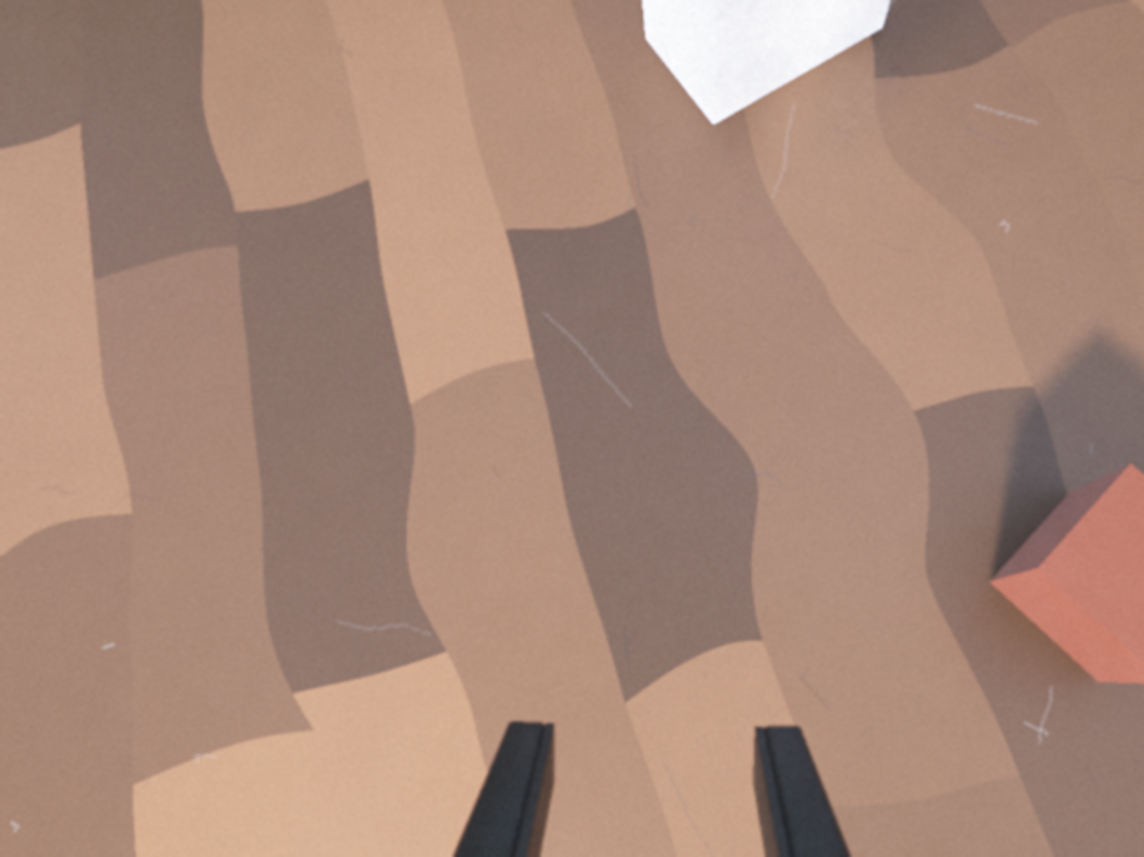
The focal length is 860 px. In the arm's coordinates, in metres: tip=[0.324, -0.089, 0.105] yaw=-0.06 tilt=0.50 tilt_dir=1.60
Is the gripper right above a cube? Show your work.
Cube: at (1124, 580)
Spot straight below the gripper: (678, 706)
Offset right in the image ≈ 0.118 m
Offset up in the image ≈ 0.034 m
Image right, in the arm's axes = (cos(yaw), sin(yaw)) = (cos(-0.06), sin(-0.06)) = (0.998, -0.060)
Image up, in the arm's axes = (-sin(yaw), cos(yaw)) = (0.060, 0.998)
Move = offset right × image right + offset up × image up = 0.118 × (0.998, -0.060) + 0.034 × (0.060, 0.998) = (0.120, 0.027) m
Target = tip + move = (0.324, -0.089) + (0.120, 0.027) = (0.444, -0.062) m
Length of the move = √(0.120² + 0.027²) = 0.123 m
Lined up (within 0.02 m)? 0.123 ≥ 0.02, so no
